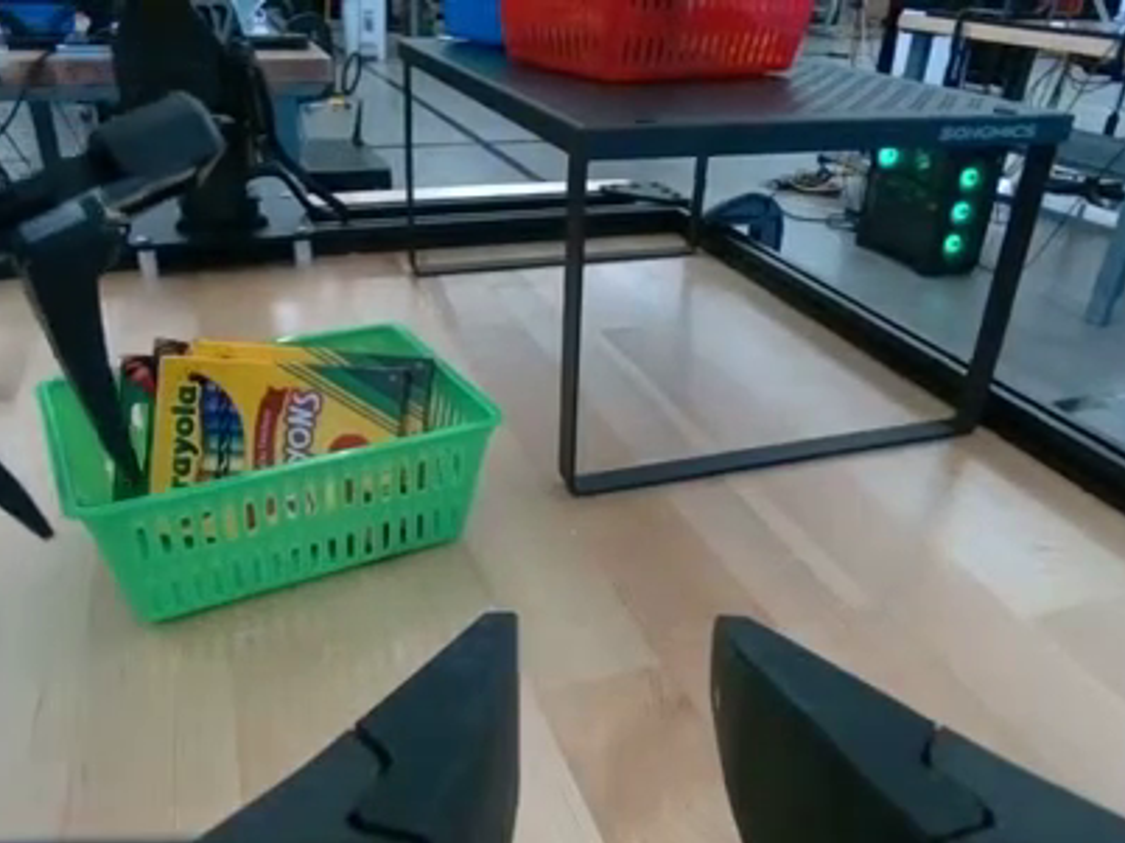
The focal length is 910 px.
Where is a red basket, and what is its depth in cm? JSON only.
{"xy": [605, 40], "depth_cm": 41.6}
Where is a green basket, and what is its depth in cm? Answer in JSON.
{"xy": [205, 544], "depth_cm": 31.2}
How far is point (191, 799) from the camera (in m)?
0.257
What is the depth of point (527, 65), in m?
0.466
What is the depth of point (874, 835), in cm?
6.7
